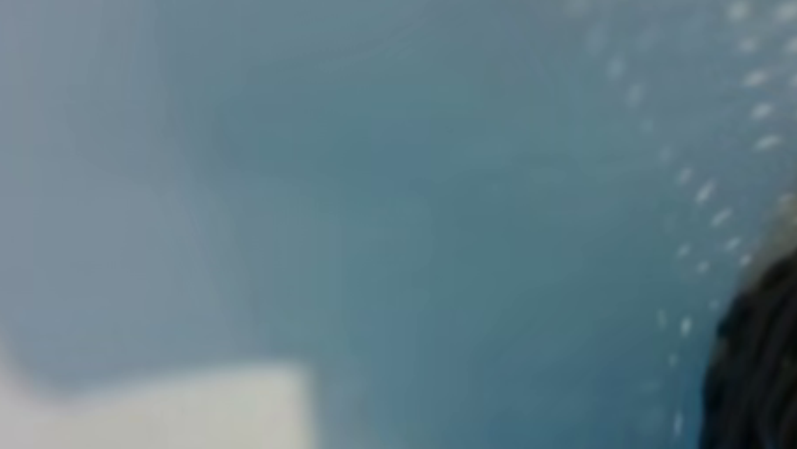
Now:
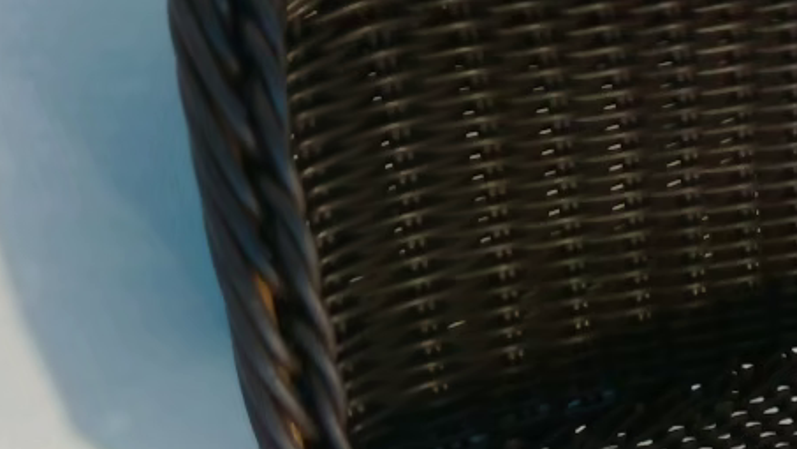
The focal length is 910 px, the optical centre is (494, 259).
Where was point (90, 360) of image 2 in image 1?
out of view
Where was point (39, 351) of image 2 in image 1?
out of view
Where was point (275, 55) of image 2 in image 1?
moved
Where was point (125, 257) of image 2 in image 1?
out of view
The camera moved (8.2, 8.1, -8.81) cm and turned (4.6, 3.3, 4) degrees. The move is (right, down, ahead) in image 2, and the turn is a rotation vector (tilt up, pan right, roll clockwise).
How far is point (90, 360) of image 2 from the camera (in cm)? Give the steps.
Same point in image 1: out of view, so can't triangulate
Estimated depth ~ 14.1 cm
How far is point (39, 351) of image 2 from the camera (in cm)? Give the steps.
Same point in image 1: out of view, so can't triangulate
Estimated depth ~ 13.7 cm
